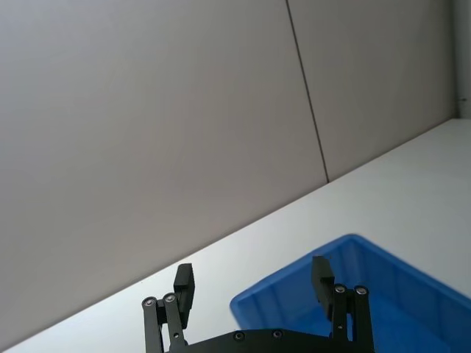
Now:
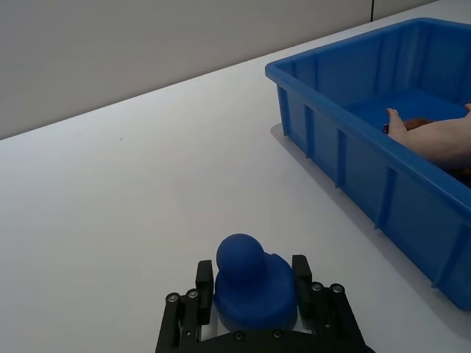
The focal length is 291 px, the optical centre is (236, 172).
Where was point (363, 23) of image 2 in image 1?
[322, 185]
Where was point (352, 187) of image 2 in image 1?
out of view
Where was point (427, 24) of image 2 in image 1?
[358, 241]
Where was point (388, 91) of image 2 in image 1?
hidden
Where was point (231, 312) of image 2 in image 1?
out of view
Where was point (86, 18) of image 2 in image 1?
[86, 233]
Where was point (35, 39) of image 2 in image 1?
[42, 259]
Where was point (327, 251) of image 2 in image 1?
out of view
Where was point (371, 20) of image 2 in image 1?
[327, 181]
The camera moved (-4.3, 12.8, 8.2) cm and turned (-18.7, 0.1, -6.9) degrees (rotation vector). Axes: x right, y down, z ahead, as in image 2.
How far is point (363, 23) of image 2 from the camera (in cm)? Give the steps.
Match in image 1: (322, 185)
Lens distortion: small
Corrected for the turn = (322, 185) rotated by (18.7, -0.1, 6.9) degrees = (328, 99)
Parallax in y = 99 - 23 = 76 px
Pixels from centre = 99 - 172 = -73 px
Depth = (focal length * move down - pixels from centre * move ahead) / parallax = (291 * 12.8 - (-73) * 8.2) / 76 = (3724.8 - (-598.6)) / 76 = 4323.4 / 76 = 56.9 cm
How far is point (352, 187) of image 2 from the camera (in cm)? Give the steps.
Match in image 1: out of view, so can't triangulate
Estimated depth ≈ 20.1 cm
